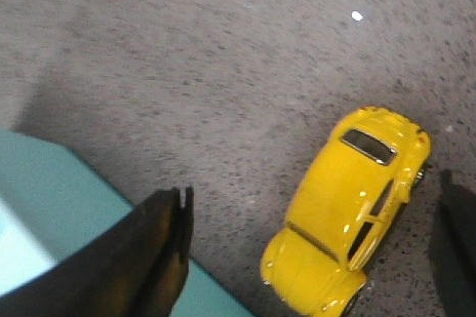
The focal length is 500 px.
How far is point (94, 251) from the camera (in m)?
0.08
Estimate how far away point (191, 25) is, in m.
0.33
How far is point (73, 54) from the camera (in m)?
0.36
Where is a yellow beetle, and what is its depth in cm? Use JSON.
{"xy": [362, 175], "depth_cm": 22.0}
